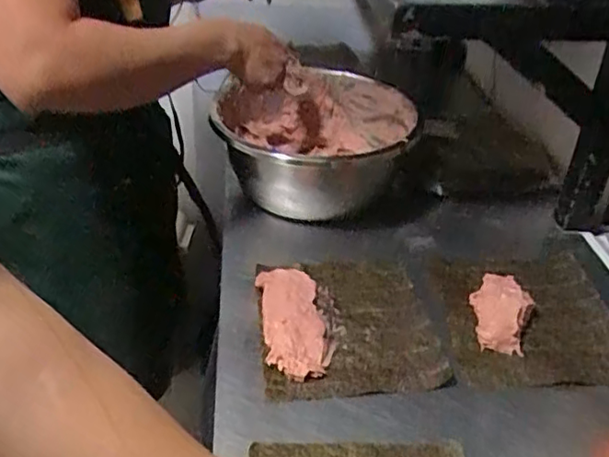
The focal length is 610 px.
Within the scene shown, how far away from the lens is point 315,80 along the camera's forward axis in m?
0.982

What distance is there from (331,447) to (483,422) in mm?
150

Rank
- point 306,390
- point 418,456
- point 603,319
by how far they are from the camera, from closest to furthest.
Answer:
point 418,456
point 306,390
point 603,319

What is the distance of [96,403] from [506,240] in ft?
2.477

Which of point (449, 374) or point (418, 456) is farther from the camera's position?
point (449, 374)

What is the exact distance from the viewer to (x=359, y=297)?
0.723m

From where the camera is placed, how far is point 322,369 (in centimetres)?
60.8

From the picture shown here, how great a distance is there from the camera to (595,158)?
0.691 meters

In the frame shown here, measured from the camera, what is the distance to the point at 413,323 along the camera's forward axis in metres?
0.682

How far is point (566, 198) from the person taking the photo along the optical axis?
0.764 meters

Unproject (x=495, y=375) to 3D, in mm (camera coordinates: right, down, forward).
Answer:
(195, 150, 625)

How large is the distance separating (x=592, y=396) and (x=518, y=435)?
0.312 feet

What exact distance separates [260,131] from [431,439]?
0.559 meters

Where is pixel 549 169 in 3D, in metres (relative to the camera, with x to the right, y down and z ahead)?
(0.291, -0.070, 0.726)

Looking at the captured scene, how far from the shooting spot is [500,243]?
89.9 cm

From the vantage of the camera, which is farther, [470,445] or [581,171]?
[581,171]

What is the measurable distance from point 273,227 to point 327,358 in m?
0.280

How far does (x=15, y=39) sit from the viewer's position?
60.0cm

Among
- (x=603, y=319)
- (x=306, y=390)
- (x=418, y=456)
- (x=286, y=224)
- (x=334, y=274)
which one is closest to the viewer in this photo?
(x=418, y=456)

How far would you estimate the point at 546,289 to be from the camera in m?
0.704

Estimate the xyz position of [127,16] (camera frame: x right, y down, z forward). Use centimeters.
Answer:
(-21.0, -25.2, 72.6)

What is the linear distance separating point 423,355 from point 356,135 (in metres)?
0.466

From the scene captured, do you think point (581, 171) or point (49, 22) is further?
point (581, 171)
